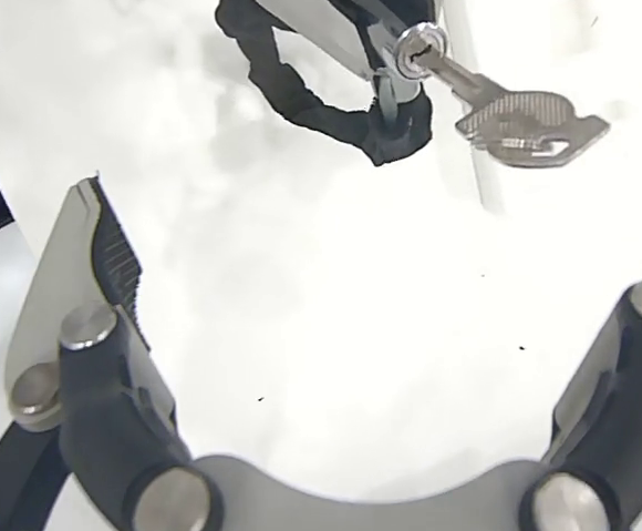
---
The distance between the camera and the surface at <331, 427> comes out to 53 cm.
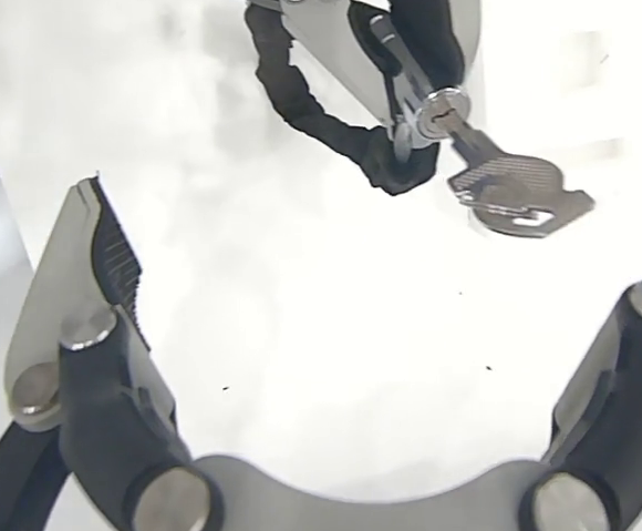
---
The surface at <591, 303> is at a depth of 54 cm.
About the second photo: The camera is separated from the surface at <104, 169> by 42 cm.
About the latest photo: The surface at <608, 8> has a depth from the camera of 39 cm.
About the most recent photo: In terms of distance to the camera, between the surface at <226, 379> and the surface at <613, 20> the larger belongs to the surface at <226, 379>.
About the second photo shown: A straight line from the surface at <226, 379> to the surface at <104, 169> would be 21 cm long.
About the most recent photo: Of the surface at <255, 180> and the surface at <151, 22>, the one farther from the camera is the surface at <255, 180>.
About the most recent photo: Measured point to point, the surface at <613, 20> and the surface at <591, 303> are 29 cm apart.
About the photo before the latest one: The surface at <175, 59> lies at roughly 40 cm from the camera.
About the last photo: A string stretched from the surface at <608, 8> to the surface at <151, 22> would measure 37 cm.
